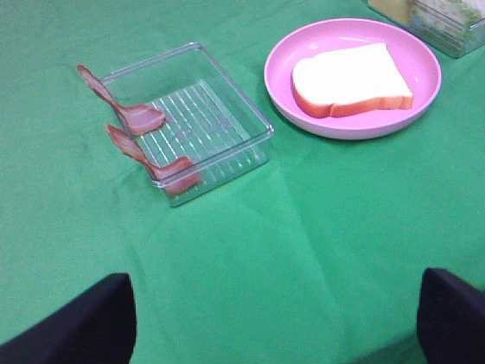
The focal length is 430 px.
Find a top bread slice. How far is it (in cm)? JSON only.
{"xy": [342, 82], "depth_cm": 50.6}
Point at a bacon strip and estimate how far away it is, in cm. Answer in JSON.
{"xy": [143, 118], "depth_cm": 51.9}
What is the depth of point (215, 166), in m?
0.428
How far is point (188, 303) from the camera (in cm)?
37.8
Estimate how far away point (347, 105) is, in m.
0.490
